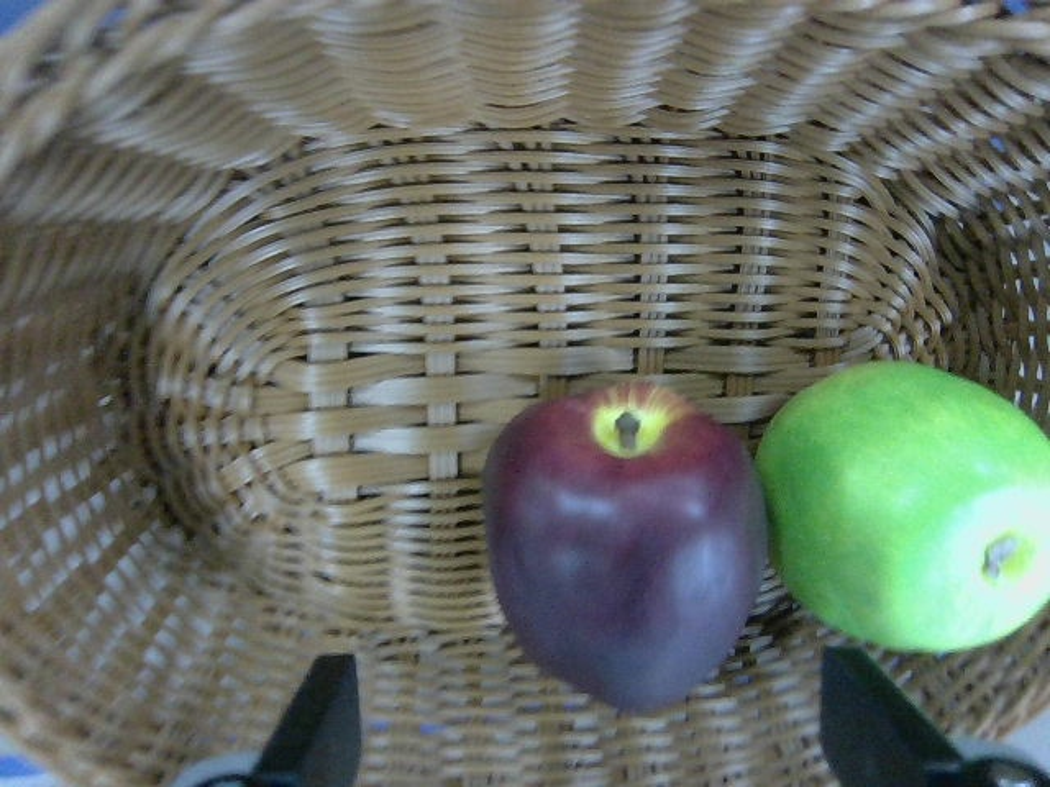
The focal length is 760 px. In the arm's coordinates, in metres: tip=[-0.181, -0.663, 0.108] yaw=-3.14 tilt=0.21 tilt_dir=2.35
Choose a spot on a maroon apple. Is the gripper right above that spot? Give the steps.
Maroon apple: at (622, 550)
Where the gripper would land: (560, 601)
Offset right in the picture: about 0.015 m
Offset up in the picture: about 0.014 m
Picture right, in the arm's axes = (cos(yaw), sin(yaw)) = (cos(-3.14), sin(-3.14)) = (-1.000, -0.002)
Picture up, in the arm's axes = (-sin(yaw), cos(yaw)) = (0.002, -1.000)
Move = offset right * picture right + offset up * picture up = 0.015 * (-1.000, -0.002) + 0.014 * (0.002, -1.000) = (-0.015, -0.014) m
New position = tip + move = (-0.181, -0.663) + (-0.015, -0.014) = (-0.196, -0.677) m
Length of the move = sqrt((-0.015)^2 + (-0.014)^2) = 0.021 m
Lined up (within 0.02 m)? 0.021 >= 0.02, so no
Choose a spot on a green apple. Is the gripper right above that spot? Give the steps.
Green apple: at (913, 499)
Where the gripper would land: (560, 601)
Offset right in the picture: about 0.092 m
Offset up in the picture: about 0.020 m
Picture right, in the arm's axes = (cos(yaw), sin(yaw)) = (cos(-3.14), sin(-3.14)) = (-1.000, -0.002)
Picture up, in the arm's axes = (-sin(yaw), cos(yaw)) = (0.002, -1.000)
Move = offset right * picture right + offset up * picture up = 0.092 * (-1.000, -0.002) + 0.020 * (0.002, -1.000) = (-0.092, -0.020) m
New position = tip + move = (-0.181, -0.663) + (-0.092, -0.020) = (-0.273, -0.683) m
Length of the move = sqrt((-0.092)^2 + (-0.020)^2) = 0.094 m
Lined up (within 0.02 m)? 0.094 >= 0.02, so no
